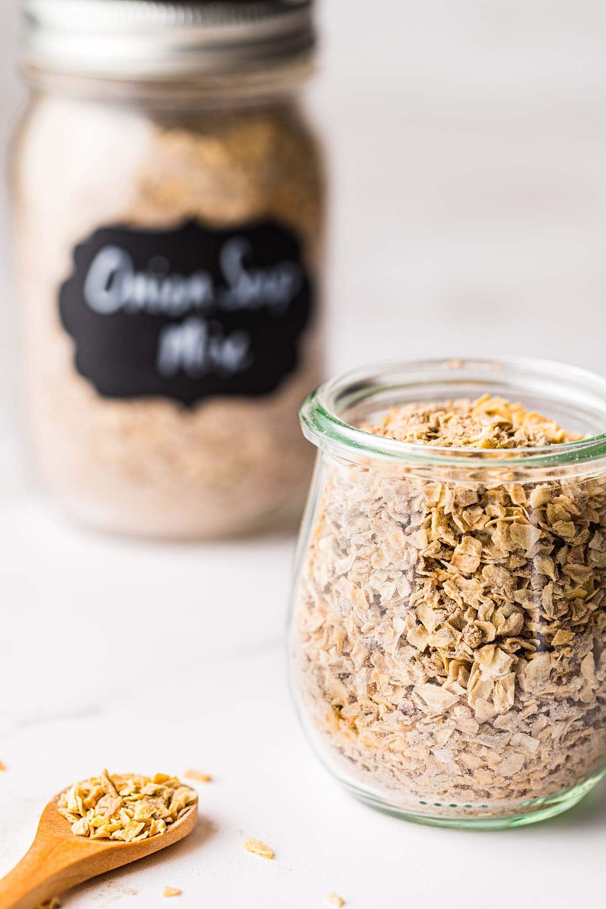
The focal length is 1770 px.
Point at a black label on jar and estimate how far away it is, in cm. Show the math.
Pixel: (186, 310)
Edges: (61, 317), (311, 303)
Apparent size = sqrt((311 - 61)**2 + (317 - 303)**2) = 250 px
Actual size ~ 6.6 cm
Depth = focal length * actual size / apparent size = 1770 * 6.6 / 250 = 46.7 cm
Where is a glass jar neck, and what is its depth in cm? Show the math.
Pixel: (182, 86)
Edges: (32, 86), (304, 84)
Apparent size = sqrt((304 - 32)**2 + (86 - 84)**2) = 272 px
Actual size ~ 7.0 cm
Depth = focal length * actual size / apparent size = 1770 * 7.0 / 272 = 45.6 cm
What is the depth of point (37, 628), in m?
0.442
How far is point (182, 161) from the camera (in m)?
0.452
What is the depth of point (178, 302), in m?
0.464
